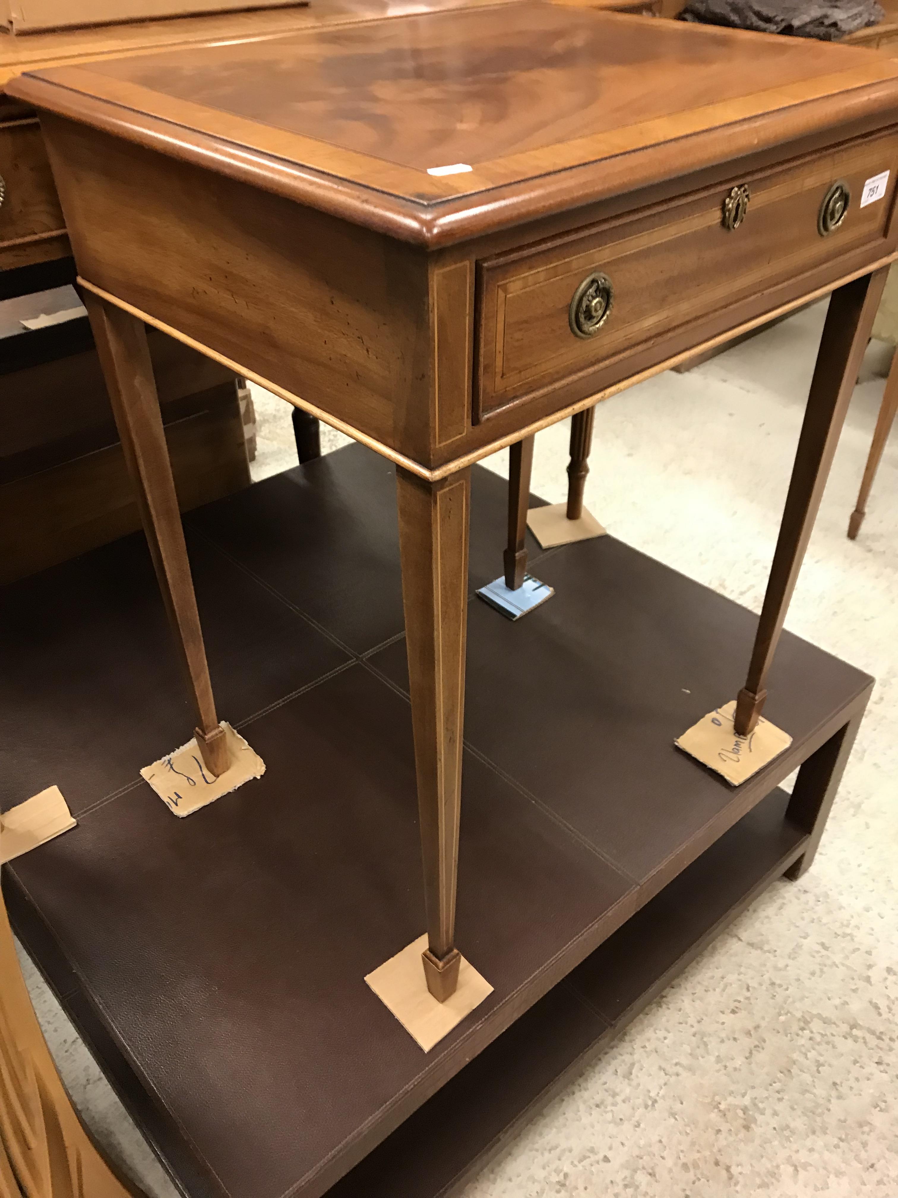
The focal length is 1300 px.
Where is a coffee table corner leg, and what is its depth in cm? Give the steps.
Location: (819, 791)
Edge pixels: (789, 878), (865, 704)
Size in pixels = √((865 - 789)² + (878 - 704)²) = 190 px
Actual size ≈ 29.0 cm
Depth = focal length · actual size / size in pixels = 1300 · 29.0 / 190 = 198.4 cm
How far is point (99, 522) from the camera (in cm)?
235.5
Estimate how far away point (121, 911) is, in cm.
165.6
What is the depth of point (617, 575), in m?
2.23
